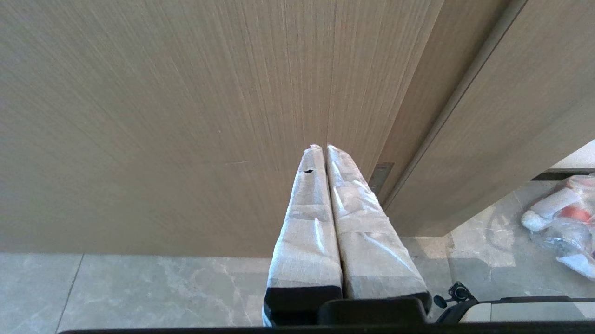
### What's the z-distance of pixel (256, 221) from the camera?
(A) 0.226 meters
(B) 0.448 meters
(B)

### From the camera, how far is pixel (224, 173)?
(A) 0.123 meters
(B) 0.308 meters
(C) 0.194 meters
(B)

### How far is it from pixel (152, 191) over to pixel (469, 197)?
(A) 1.745 meters
(B) 0.250 meters
(C) 0.478 meters
(D) 0.913 meters
(C)

### how far away is pixel (469, 197) from the camera in this shot
(A) 0.497 meters
(B) 0.327 meters
(A)

### What's nearer the camera in this picture, pixel (244, 89) or pixel (152, 191)?
(A) pixel (152, 191)
(B) pixel (244, 89)
(B)

### how much behind pixel (196, 64) is pixel (73, 170)
(A) 0.229 meters
(B) 0.398 meters
(C) 0.132 meters
(C)

